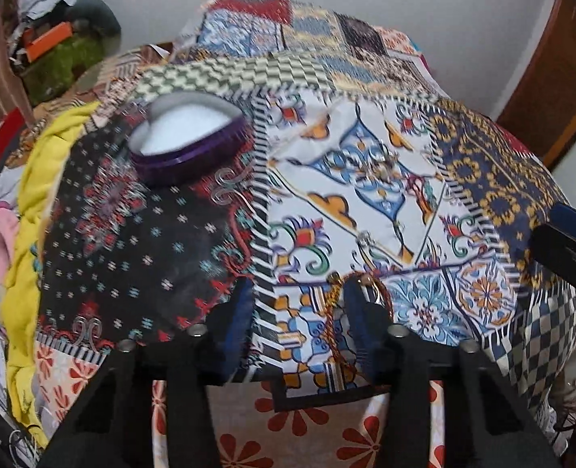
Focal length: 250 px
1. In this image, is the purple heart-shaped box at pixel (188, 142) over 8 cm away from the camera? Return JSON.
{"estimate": true}
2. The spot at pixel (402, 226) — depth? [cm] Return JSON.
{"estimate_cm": 17.8}
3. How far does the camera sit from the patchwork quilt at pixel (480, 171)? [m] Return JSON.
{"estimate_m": 0.208}
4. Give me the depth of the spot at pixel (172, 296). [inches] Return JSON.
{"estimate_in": 5.0}
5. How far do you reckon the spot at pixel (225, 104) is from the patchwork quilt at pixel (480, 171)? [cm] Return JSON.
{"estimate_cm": 27.3}
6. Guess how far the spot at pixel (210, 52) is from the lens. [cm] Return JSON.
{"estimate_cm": 39.2}
